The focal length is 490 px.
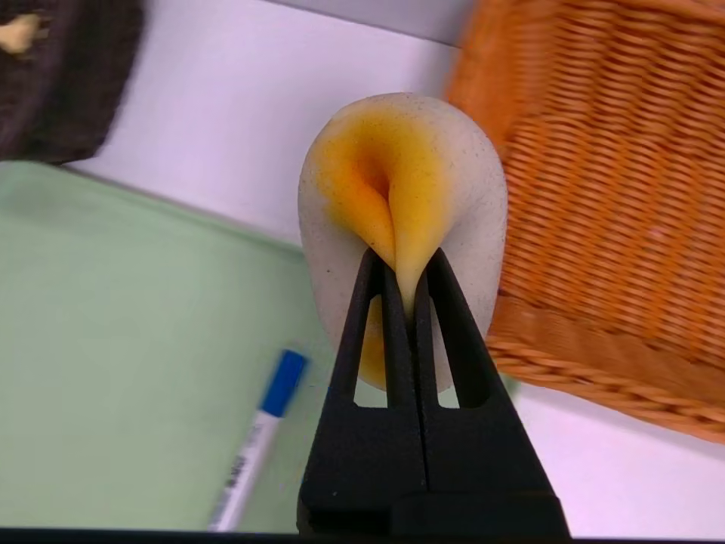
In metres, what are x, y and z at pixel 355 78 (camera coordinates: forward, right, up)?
(0.338, -0.005, 0.133)

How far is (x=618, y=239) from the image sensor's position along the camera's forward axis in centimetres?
29.3

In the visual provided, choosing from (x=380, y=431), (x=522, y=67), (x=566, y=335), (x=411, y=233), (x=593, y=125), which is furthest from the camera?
(x=593, y=125)

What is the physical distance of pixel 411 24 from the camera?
339 millimetres

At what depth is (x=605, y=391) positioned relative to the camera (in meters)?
0.22

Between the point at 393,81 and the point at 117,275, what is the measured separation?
0.23 m

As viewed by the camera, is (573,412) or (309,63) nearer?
(573,412)

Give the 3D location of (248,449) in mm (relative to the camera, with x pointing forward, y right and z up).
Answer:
(284, -67, -104)

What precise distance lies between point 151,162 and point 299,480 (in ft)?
0.77

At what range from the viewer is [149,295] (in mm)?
320

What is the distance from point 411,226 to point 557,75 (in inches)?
9.13

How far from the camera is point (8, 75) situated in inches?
13.40

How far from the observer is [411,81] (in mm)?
333

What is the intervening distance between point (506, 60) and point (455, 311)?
0.22 m

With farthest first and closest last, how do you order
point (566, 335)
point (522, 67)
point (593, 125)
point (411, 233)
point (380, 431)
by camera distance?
point (593, 125) → point (522, 67) → point (566, 335) → point (411, 233) → point (380, 431)

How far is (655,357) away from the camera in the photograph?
0.26m

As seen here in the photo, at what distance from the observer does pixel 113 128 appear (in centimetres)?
35.1

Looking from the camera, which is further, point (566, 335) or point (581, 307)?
point (581, 307)

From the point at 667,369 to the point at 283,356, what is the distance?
0.674 ft

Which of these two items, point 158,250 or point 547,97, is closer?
point 547,97

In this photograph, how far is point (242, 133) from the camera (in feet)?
1.11

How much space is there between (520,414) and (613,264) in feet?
0.34

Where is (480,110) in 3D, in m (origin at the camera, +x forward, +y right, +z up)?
(0.263, 0.063, 0.086)
